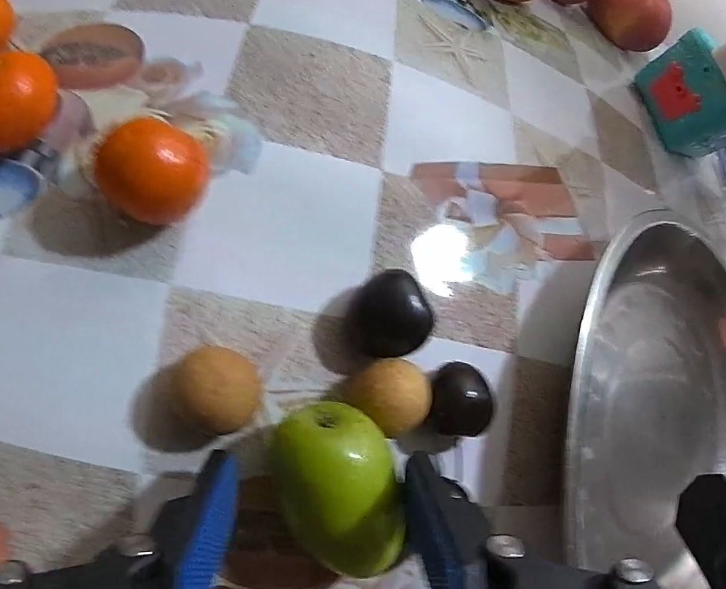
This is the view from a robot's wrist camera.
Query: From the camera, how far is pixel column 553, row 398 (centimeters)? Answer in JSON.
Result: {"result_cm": 17.6}
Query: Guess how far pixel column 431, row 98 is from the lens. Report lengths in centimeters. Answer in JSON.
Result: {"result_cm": 18.9}
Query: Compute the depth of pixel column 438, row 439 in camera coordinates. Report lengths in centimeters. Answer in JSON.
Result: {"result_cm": 15.3}
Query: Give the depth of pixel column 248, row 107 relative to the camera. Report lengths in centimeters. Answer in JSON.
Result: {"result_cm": 15.8}
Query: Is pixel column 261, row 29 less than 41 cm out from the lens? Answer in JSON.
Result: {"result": true}
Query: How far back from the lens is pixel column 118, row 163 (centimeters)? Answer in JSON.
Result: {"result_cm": 10.7}
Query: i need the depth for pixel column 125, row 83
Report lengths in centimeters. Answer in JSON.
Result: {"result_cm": 14.5}
